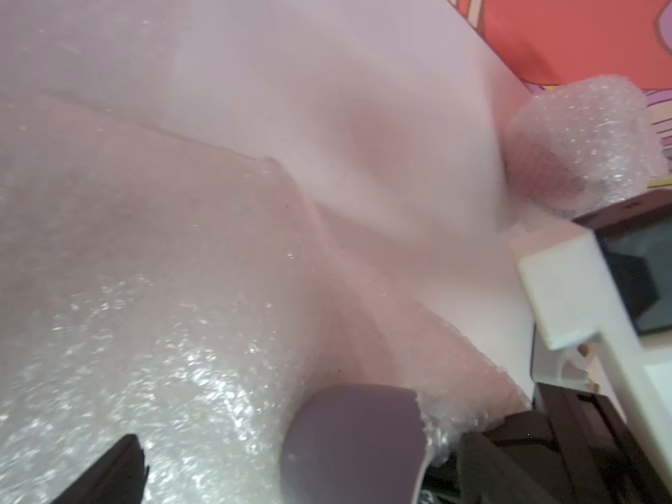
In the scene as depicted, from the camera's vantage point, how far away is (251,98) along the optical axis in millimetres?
197

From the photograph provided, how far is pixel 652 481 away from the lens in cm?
11.9

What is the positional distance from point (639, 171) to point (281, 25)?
30.9 centimetres

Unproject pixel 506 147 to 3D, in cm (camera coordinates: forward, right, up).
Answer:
(38.7, 17.5, 10.2)

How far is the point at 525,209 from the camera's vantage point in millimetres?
384

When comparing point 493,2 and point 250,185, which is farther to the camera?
point 493,2

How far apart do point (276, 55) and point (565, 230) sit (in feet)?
0.588

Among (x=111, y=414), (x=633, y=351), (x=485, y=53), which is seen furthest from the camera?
(x=485, y=53)

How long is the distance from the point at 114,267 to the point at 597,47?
22.23 inches

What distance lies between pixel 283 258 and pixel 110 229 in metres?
0.088

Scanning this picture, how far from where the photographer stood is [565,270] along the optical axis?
0.112m

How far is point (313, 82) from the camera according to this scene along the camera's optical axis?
0.230 meters

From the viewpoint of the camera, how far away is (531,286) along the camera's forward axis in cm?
11.4

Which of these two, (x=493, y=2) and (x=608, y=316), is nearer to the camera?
(x=608, y=316)

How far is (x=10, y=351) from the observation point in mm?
115

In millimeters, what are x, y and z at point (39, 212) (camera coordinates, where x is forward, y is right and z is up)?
(125, -117, 14)

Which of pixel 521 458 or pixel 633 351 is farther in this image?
pixel 521 458

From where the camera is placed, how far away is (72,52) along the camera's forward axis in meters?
0.140

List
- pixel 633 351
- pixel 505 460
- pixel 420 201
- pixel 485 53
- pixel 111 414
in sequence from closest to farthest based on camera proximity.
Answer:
pixel 505 460 < pixel 633 351 < pixel 111 414 < pixel 420 201 < pixel 485 53

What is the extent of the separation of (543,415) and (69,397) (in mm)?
190

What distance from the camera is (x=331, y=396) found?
18.6 centimetres

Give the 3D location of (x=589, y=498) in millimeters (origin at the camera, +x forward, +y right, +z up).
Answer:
(116, 77, -71)

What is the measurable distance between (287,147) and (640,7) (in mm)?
443
